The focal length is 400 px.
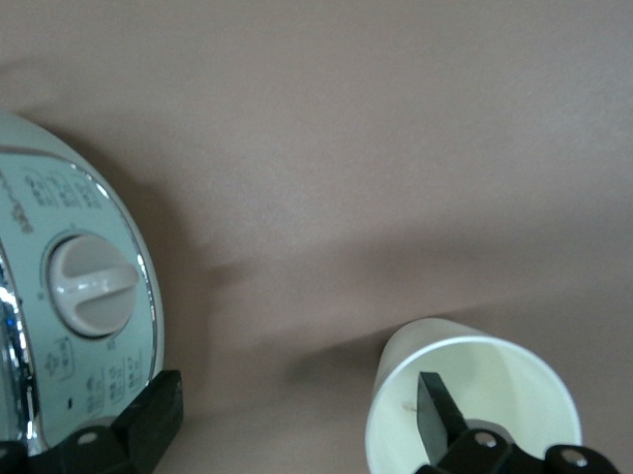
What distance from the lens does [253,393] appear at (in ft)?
0.764

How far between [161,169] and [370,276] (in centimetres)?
13.7

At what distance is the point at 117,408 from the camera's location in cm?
15.8

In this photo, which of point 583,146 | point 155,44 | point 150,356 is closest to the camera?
point 150,356

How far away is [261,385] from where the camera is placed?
0.233m

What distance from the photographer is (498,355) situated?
0.202 metres

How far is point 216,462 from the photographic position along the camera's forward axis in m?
0.235

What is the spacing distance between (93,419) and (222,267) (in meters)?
0.105

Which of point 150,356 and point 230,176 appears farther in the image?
point 230,176

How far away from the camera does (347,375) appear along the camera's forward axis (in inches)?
8.96

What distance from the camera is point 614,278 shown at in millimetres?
212

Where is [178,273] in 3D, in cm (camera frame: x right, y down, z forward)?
(-8.1, 2.1, 23.8)

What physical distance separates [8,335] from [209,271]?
0.396 ft

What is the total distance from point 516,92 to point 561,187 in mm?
58

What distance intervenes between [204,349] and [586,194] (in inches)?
9.16

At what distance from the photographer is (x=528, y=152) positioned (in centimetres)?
21.7

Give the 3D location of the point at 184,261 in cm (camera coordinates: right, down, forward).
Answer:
(-7.8, 1.5, 23.7)

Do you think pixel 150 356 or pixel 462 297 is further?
pixel 462 297

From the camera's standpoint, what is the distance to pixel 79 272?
0.142 meters

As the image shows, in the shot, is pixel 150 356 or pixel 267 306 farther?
pixel 267 306

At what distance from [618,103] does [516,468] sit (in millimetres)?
207

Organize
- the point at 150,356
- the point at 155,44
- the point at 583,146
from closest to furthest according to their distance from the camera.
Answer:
1. the point at 150,356
2. the point at 583,146
3. the point at 155,44

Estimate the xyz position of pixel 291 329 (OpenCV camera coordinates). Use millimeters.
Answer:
(-15, 54, 231)
